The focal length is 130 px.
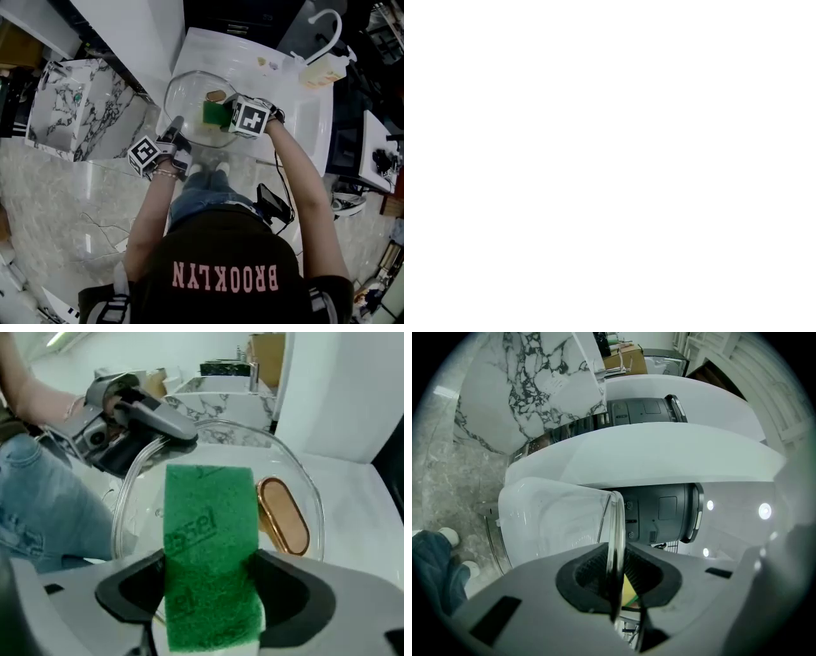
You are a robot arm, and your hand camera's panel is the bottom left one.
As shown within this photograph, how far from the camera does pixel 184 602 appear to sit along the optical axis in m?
0.091

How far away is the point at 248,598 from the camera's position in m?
0.092

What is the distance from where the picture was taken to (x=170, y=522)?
0.100 m

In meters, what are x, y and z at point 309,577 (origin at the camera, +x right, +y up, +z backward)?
(0.056, -0.046, -0.052)

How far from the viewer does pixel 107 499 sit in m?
1.214

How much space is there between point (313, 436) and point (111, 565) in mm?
359

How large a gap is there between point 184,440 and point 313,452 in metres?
0.304

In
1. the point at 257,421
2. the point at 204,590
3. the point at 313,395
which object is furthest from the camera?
the point at 257,421

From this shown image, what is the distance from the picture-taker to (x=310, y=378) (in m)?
0.164

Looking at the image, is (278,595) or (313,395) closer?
(278,595)

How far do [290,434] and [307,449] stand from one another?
0.081 m

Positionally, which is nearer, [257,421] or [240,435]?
[257,421]

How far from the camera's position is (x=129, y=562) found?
0.251 ft

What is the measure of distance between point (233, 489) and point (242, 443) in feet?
1.880

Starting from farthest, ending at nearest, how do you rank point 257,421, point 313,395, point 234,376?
point 234,376 → point 257,421 → point 313,395

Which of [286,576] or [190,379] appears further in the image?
[190,379]

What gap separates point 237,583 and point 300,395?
38.7 centimetres

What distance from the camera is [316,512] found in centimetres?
20.1

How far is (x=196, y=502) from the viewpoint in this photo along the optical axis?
0.102m

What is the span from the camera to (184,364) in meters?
2.335

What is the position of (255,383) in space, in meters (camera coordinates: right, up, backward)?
(0.258, 0.544, -0.500)

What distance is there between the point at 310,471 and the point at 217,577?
0.811ft

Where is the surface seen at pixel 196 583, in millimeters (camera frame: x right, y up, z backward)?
(-4, -71, -94)
